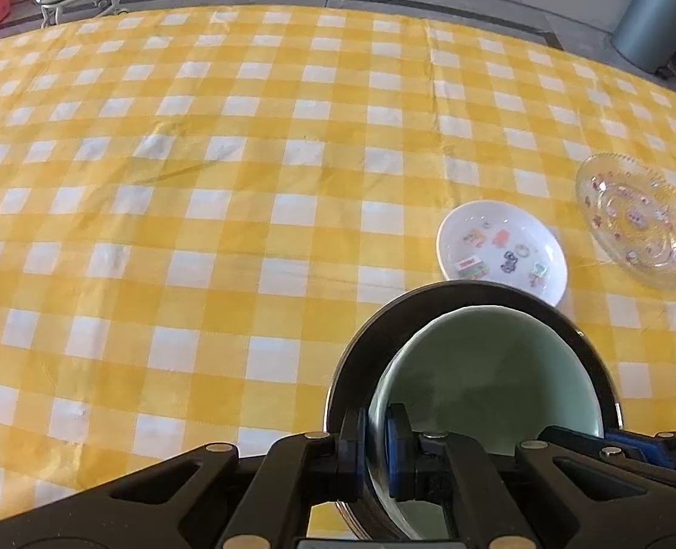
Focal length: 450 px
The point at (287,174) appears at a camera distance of thirty-three centimetres.
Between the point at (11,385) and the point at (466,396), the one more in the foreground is the point at (466,396).
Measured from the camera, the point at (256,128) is thirty-five centimetres away.
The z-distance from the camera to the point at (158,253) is twenty-nine centimetres.
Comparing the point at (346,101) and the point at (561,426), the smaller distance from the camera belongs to the point at (561,426).
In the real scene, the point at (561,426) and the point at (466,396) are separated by four centimetres, point to point.
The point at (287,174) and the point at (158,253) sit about eleven centimetres from each other.
